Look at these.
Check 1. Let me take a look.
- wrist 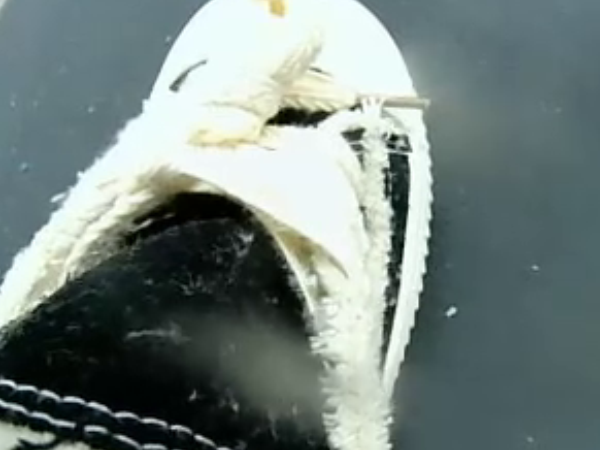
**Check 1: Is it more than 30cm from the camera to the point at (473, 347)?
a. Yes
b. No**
b.

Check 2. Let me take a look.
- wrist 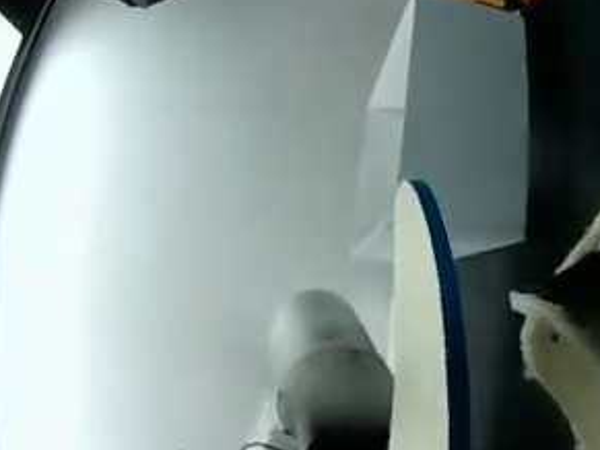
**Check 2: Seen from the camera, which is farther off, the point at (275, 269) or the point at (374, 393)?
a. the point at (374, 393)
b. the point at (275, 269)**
b.

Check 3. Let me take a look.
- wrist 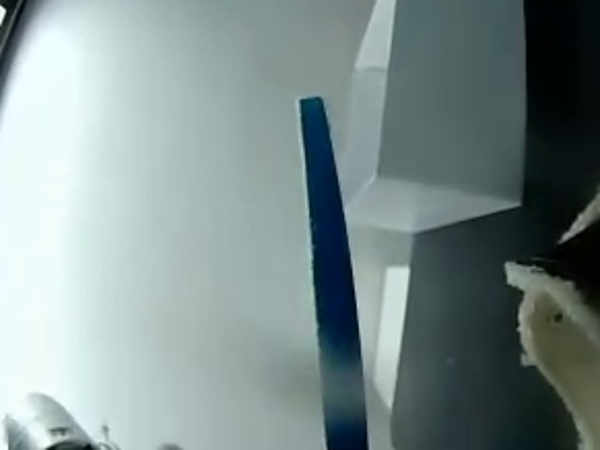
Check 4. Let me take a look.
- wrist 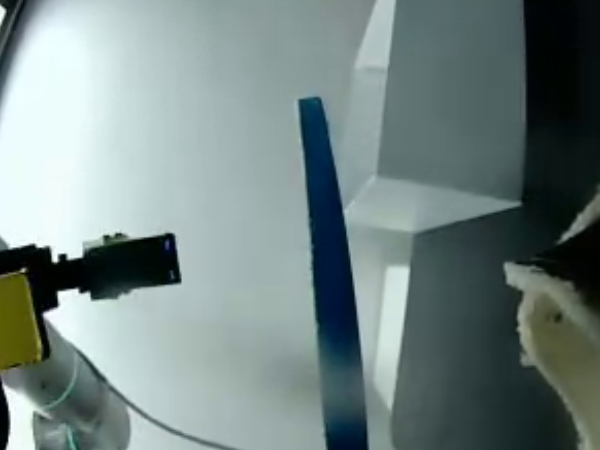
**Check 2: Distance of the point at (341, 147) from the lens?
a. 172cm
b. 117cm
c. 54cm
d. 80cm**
a.

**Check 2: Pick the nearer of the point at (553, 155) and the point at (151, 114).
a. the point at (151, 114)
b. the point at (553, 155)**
b.

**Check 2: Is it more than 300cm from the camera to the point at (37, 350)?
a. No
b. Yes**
a.

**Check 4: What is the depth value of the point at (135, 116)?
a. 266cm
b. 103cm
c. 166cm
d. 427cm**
c.

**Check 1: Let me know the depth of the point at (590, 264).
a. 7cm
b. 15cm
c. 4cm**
b.

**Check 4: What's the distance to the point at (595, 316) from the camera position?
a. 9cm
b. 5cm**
a.

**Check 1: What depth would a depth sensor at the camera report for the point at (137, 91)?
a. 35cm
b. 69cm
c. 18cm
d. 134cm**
c.

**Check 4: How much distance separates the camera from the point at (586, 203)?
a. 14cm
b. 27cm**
b.

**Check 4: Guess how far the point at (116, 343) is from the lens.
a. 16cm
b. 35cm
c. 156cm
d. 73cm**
c.

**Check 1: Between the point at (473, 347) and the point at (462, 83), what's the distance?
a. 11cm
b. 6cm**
a.

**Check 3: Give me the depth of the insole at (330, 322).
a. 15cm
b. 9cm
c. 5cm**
b.

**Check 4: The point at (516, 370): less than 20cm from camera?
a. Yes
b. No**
b.

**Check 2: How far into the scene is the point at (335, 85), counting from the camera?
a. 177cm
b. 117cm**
a.

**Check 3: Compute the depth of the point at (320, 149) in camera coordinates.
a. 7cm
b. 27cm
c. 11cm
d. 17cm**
c.

